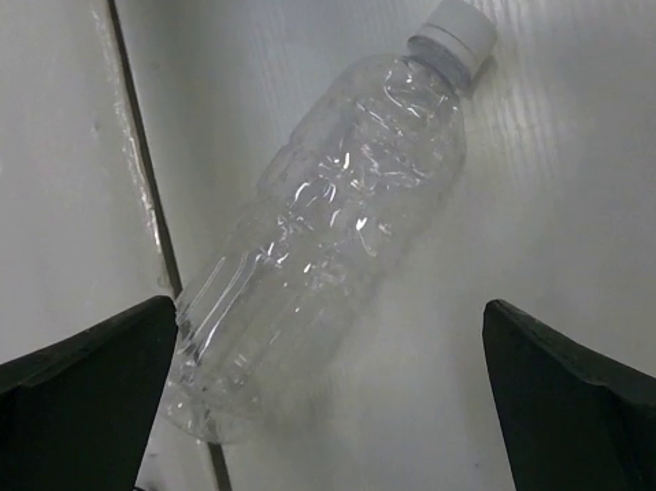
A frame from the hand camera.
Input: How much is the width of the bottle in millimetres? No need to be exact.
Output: 80
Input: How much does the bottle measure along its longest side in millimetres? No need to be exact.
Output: 258
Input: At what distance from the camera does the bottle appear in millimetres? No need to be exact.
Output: 259
